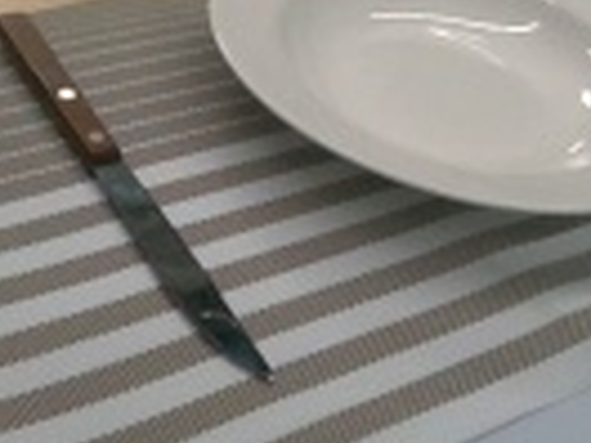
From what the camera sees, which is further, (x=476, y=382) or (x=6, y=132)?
(x=6, y=132)

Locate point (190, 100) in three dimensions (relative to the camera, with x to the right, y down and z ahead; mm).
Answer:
(-44, -50, 397)

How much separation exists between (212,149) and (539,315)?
0.444 ft

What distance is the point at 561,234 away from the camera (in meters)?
0.375

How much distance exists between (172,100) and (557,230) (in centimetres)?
16.0

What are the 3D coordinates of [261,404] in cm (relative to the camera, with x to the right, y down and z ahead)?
(-1.1, 5.4, 29.0)

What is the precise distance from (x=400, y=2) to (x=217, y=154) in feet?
0.457

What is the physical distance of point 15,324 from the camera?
0.295m

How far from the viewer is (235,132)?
387mm

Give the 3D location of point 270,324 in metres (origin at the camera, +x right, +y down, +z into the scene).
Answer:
(-0.009, 0.033, 0.314)

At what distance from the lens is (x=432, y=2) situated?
1.514ft

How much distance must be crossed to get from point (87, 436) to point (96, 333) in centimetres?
3.8

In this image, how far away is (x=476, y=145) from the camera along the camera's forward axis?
15.63 inches

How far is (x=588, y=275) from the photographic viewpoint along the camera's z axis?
36.0cm

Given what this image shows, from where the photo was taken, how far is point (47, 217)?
332mm

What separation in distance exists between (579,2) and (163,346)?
0.898 ft

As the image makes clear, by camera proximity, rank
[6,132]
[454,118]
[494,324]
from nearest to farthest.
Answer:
[494,324] < [6,132] < [454,118]

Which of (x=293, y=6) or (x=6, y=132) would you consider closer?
(x=6, y=132)

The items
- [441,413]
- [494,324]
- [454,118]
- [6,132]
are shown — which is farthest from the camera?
[454,118]

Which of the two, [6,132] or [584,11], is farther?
[584,11]

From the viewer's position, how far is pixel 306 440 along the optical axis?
284mm

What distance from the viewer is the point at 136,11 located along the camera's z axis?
447mm

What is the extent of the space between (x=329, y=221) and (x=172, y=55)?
11.6cm
